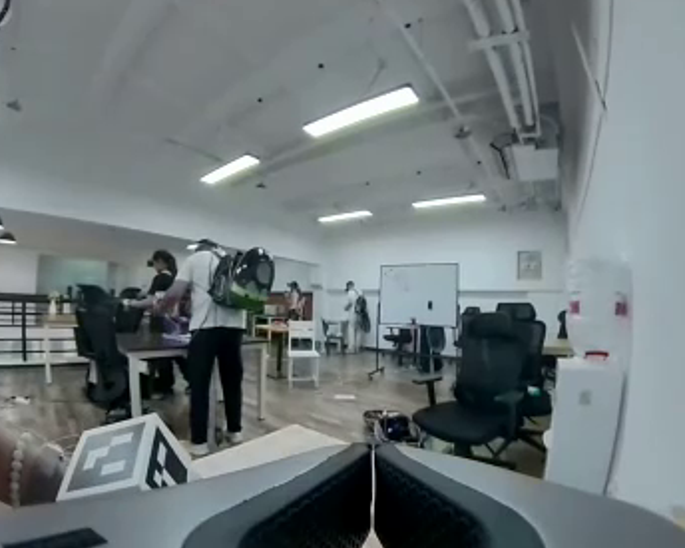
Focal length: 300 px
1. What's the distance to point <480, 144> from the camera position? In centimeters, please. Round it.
About 364 cm
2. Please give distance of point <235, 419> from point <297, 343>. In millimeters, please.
About 2180 mm
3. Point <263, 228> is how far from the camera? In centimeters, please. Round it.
About 544 cm
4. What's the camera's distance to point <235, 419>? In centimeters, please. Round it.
About 226 cm
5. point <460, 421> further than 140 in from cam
No
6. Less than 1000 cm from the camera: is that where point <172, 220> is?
Yes
